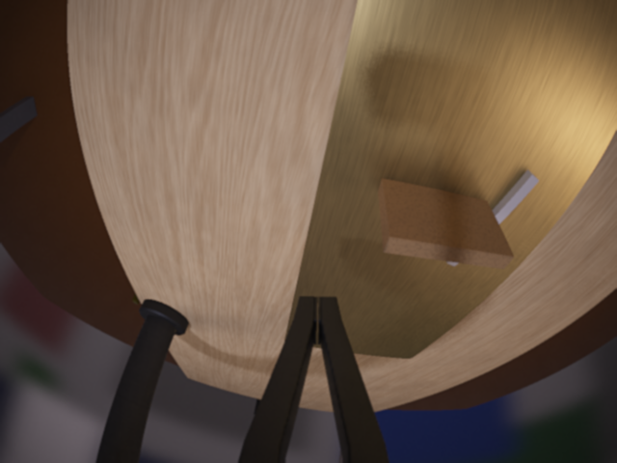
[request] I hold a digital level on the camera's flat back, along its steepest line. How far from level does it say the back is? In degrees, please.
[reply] About 45 deg
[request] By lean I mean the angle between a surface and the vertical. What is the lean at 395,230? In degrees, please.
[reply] About 0 deg
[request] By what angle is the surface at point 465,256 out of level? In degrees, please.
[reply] About 1 deg
